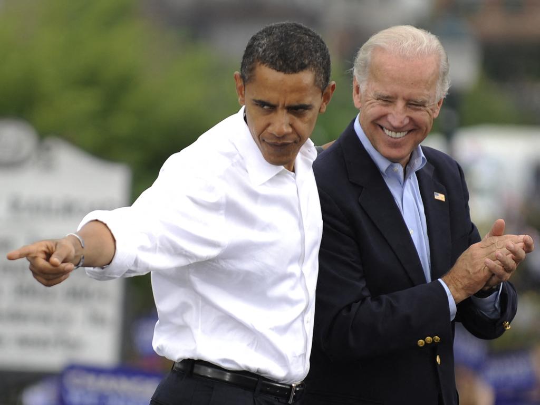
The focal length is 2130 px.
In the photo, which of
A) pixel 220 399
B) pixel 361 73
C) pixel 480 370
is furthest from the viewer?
pixel 480 370

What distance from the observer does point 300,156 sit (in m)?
6.97

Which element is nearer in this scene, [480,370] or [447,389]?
[447,389]

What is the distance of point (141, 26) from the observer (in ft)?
131

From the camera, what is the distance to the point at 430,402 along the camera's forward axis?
24.3 ft

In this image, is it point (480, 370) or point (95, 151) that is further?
point (95, 151)

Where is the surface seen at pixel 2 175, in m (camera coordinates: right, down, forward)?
(-2.41, -0.25, 19.28)

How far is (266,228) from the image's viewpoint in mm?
6430

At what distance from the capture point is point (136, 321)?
2214cm

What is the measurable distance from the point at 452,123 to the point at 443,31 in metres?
2.00

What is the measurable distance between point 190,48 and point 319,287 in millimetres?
39758

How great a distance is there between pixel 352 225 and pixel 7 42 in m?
24.2

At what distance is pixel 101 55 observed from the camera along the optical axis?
3266 cm

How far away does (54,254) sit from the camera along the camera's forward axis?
5.15 metres

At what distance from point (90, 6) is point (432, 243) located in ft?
94.9

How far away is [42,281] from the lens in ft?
17.3

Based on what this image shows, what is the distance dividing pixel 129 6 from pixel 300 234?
30889 mm

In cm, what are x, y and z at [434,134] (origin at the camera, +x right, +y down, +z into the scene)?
(358, -148, 4634)

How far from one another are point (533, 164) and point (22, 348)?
41.7 meters

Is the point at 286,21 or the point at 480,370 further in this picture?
the point at 480,370

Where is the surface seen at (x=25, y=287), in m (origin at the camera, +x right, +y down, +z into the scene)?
(-2.15, 0.75, 18.80)

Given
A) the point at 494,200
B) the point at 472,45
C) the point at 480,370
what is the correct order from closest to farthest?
the point at 480,370 < the point at 472,45 < the point at 494,200

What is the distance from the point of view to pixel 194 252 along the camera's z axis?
20.0 feet
